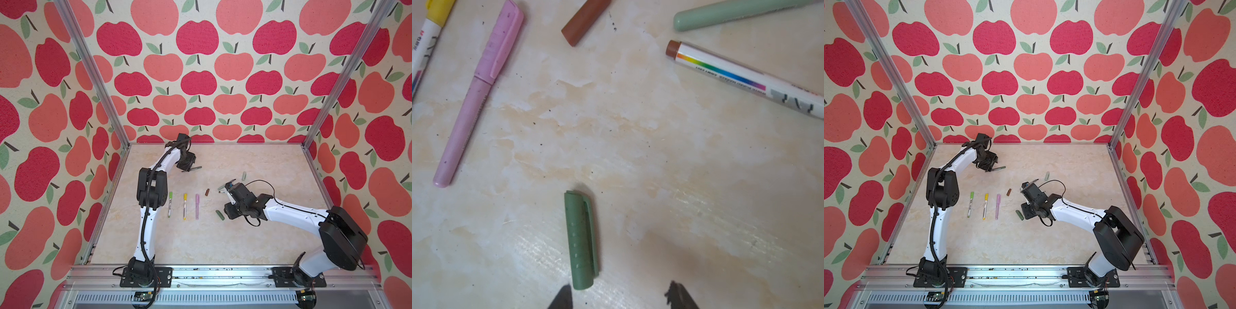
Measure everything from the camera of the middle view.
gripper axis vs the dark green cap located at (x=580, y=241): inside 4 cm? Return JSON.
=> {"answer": true}
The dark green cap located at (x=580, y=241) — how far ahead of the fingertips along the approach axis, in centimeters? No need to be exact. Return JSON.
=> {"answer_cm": 5}
